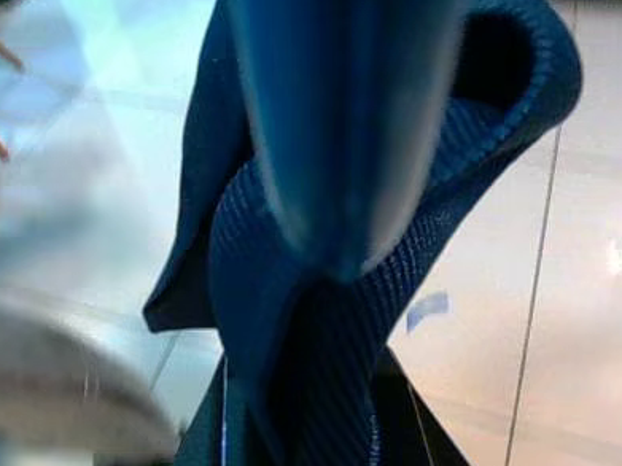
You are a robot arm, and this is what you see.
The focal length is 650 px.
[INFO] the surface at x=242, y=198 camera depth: 2.5 inches
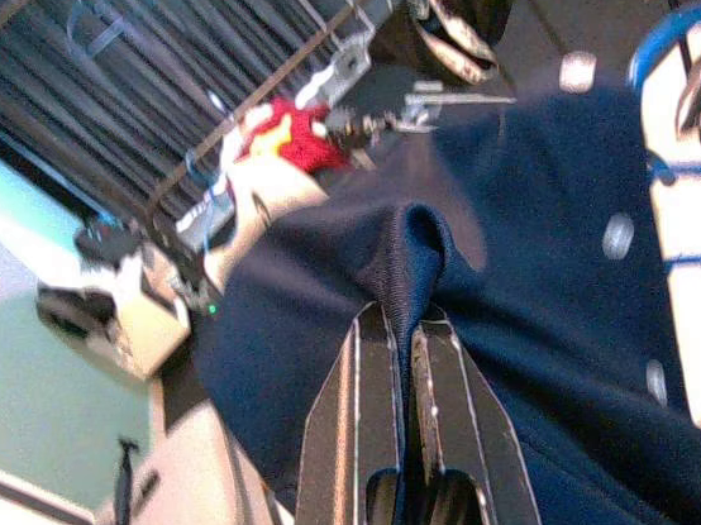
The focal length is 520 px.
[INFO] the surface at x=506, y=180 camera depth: 5.3 inches
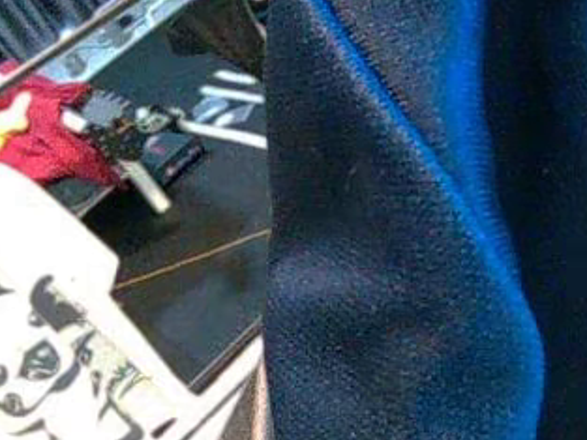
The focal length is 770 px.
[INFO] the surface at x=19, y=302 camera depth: 39.5 inches
